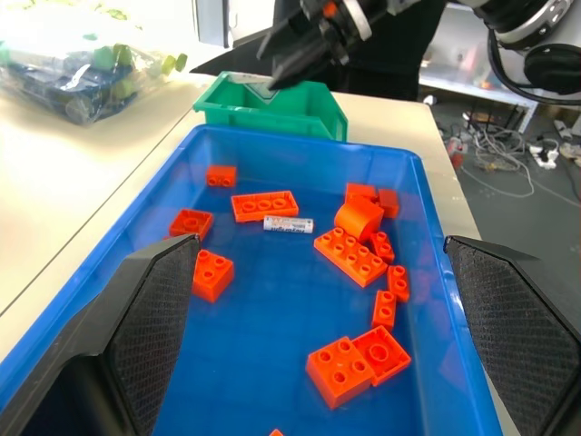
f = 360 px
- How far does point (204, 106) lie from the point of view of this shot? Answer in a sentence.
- The z-distance from the camera to point (204, 106) is 37 cm.
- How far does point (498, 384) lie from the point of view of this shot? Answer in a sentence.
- The z-distance from the camera to point (498, 384) is 8 cm.
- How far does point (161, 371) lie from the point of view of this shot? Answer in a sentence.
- The z-distance from the camera to point (161, 371) is 7 cm.
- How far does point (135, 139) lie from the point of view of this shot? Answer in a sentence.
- The z-distance from the camera to point (135, 139) is 46 cm.
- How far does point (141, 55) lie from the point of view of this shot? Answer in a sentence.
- The z-distance from the camera to point (141, 55) is 53 cm.
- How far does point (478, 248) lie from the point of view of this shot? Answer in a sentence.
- The z-distance from the camera to point (478, 248) is 9 cm.
